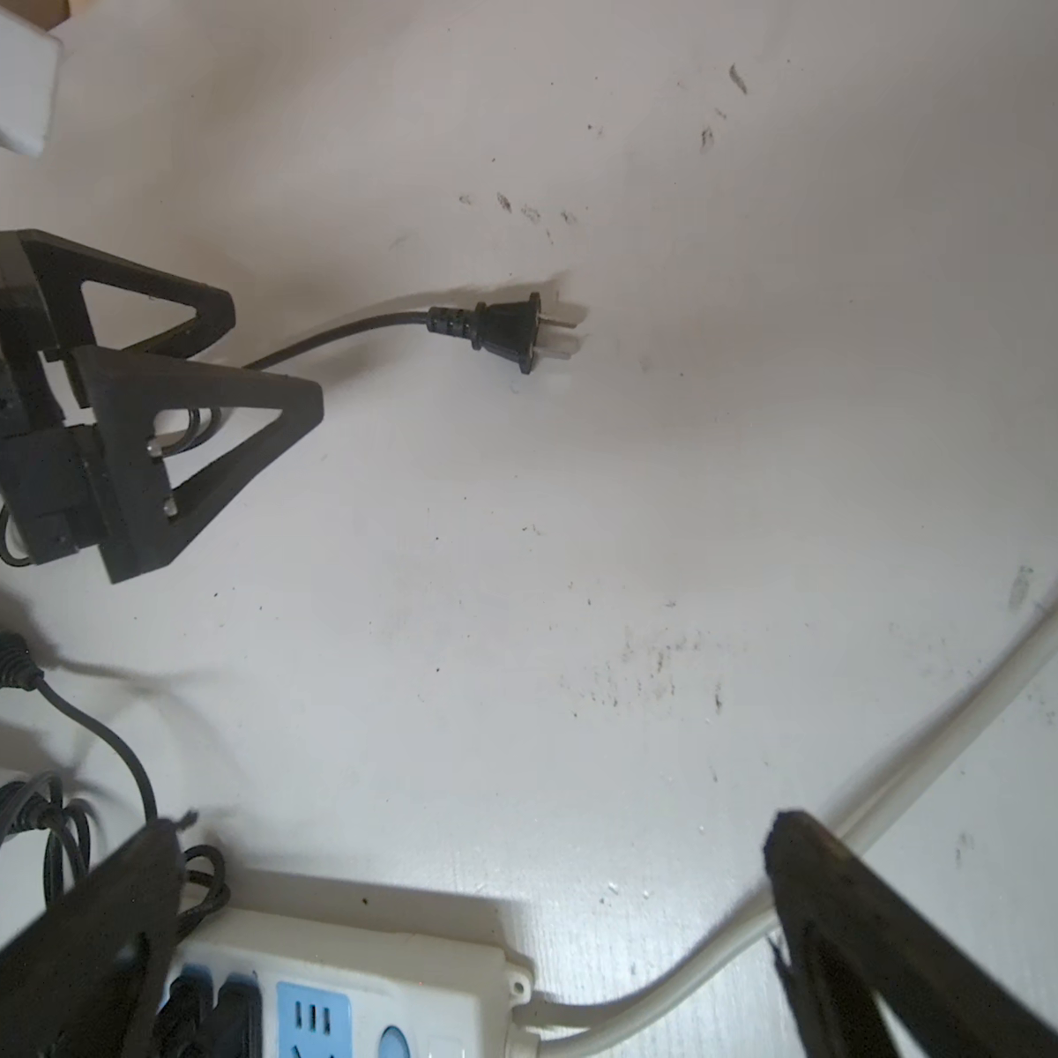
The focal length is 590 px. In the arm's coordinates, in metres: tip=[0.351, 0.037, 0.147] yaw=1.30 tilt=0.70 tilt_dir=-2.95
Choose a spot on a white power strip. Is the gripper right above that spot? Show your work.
White power strip: at (361, 994)
Going straight down, the gripper lands at: (591, 721)
Offset right in the picture ~ -0.081 m
Offset up in the picture ~ -0.092 m
Picture right, in the arm's axes = (cos(yaw), sin(yaw)) = (cos(1.30), sin(1.30)) = (0.267, 0.964)
Picture up, in the arm's axes = (-sin(yaw), cos(yaw)) = (-0.964, 0.267)
Move = offset right * picture right + offset up * picture up = -0.081 * (0.267, 0.964) + (-0.092) * (-0.964, 0.267) = (0.067, -0.103) m
Goal = tip + move = (0.351, 0.037) + (0.067, -0.103) = (0.418, -0.066) m
Length of the move = sqrt(0.067**2 + (-0.103)**2) = 0.123 m
Lined up (within 0.02 m)? 0.123 >= 0.02, so no
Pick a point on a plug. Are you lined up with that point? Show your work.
Plug: at (502, 328)
Going straight down, the gripper lands at: (591, 721)
Offset right in the picture ~ -0.030 m
Offset up in the picture ~ 0.143 m
Picture right, in the arm's axes = (cos(yaw), sin(yaw)) = (cos(1.30), sin(1.30)) = (0.267, 0.964)
Picture up, in the arm's axes = (-sin(yaw), cos(yaw)) = (-0.964, 0.267)
Move = offset right * picture right + offset up * picture up = -0.030 * (0.267, 0.964) + 0.143 * (-0.964, 0.267) = (-0.146, 0.009) m
Goal = tip + move = (0.351, 0.037) + (-0.146, 0.009) = (0.205, 0.046) m
Length of the move = sqrt((-0.146)**2 + 0.009**2) = 0.146 m
Lined up (within 0.02 m)? 0.146 >= 0.02, so no
